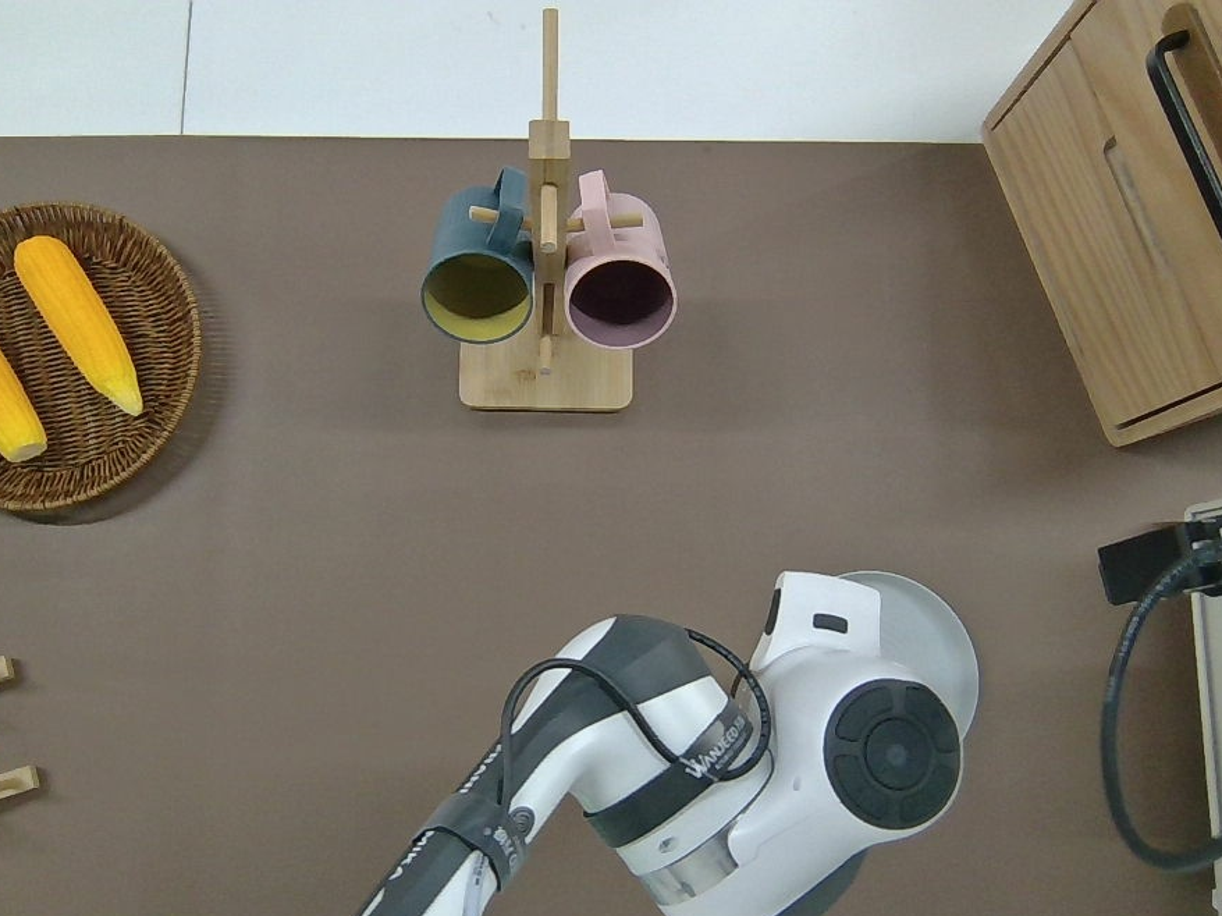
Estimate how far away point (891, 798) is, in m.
0.445
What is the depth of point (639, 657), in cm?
48.4
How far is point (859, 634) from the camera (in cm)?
60.1
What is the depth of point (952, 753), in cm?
45.7
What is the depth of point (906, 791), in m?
0.447
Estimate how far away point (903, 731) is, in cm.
45.2
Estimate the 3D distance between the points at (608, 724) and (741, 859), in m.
0.091
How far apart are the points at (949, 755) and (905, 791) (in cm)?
3.0
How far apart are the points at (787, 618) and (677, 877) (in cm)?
18.5
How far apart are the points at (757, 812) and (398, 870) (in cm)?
17.3
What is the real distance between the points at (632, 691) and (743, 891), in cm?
11.0
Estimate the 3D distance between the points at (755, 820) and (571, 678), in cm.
11.2
